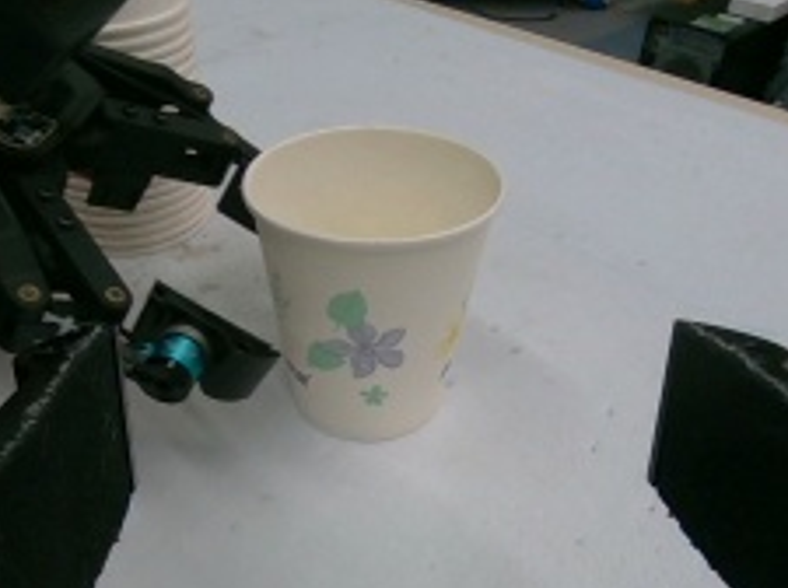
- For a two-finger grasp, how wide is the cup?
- 5.7 cm.
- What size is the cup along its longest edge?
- 9.9 cm.
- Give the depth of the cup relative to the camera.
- 24.7 cm.
